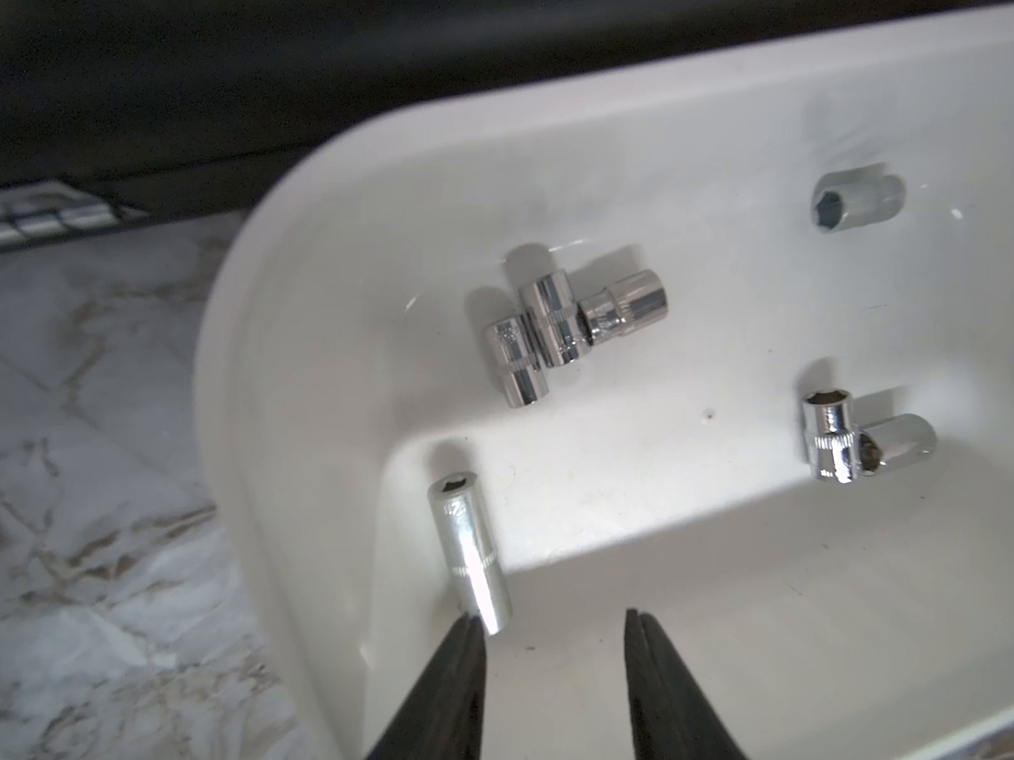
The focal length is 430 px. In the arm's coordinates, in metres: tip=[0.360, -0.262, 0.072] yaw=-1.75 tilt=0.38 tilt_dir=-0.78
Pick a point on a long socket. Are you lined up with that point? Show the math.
Long socket: at (469, 553)
Where the gripper would land: (522, 521)
Offset right in the image ≈ -0.019 m
Offset up in the image ≈ -0.003 m
Image right, in the arm's axes = (cos(yaw), sin(yaw)) = (cos(-1.75), sin(-1.75)) = (-0.178, -0.984)
Image up, in the arm's axes = (-sin(yaw), cos(yaw)) = (0.984, -0.178)
Move = offset right × image right + offset up × image up = -0.019 × (-0.178, -0.984) + (-0.003) × (0.984, -0.178) = (0.000, 0.019) m
New position = tip + move = (0.360, -0.262) + (0.000, 0.019) = (0.360, -0.243) m
Distance to move = √(0.000² + 0.019²) = 0.019 m
Lined up (within 0.02 m)? 0.019 < 0.02, so yes
